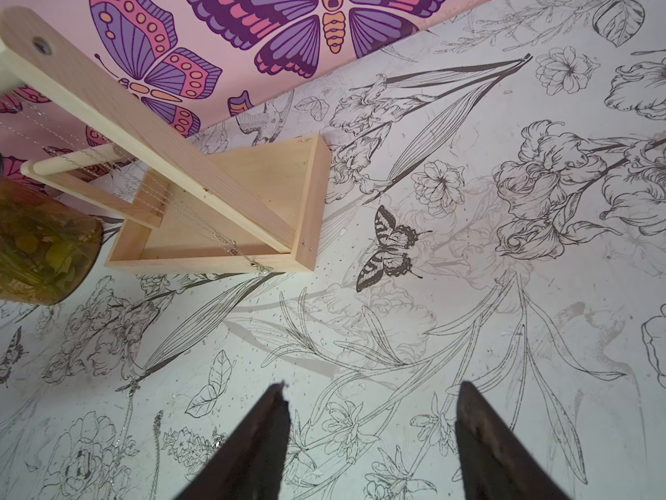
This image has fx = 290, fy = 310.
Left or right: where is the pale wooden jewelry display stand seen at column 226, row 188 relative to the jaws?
The pale wooden jewelry display stand seen at column 226, row 188? left.
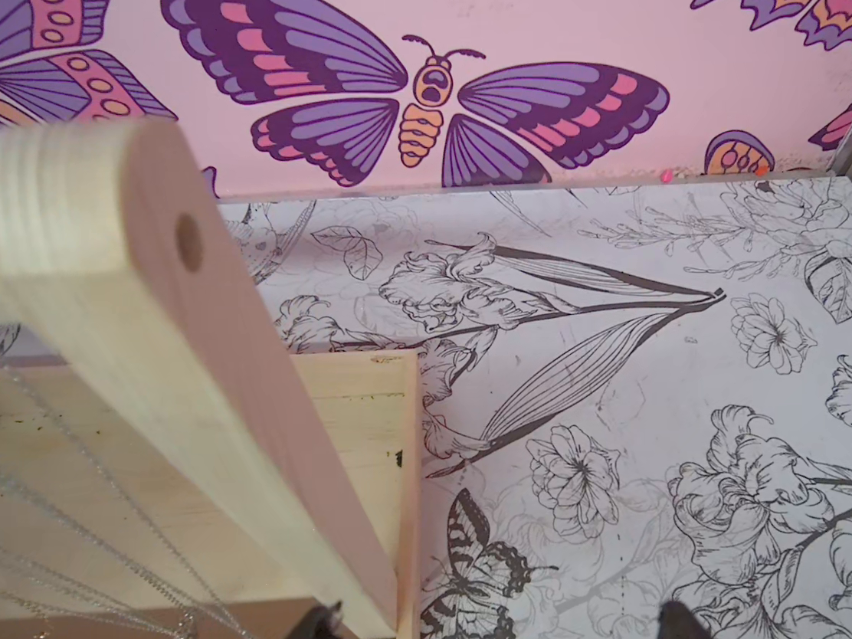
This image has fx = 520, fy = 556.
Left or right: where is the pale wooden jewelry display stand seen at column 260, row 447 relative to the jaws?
The pale wooden jewelry display stand seen at column 260, row 447? left.
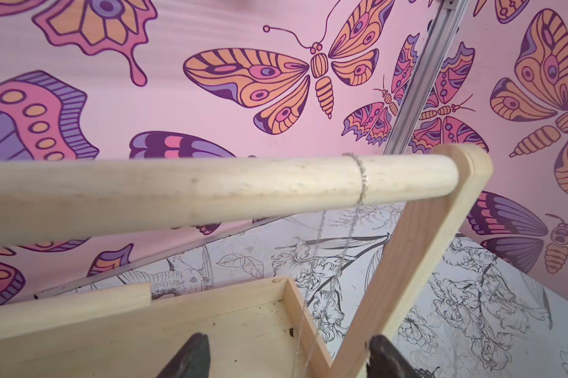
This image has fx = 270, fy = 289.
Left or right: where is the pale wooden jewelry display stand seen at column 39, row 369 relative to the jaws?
The pale wooden jewelry display stand seen at column 39, row 369? left.
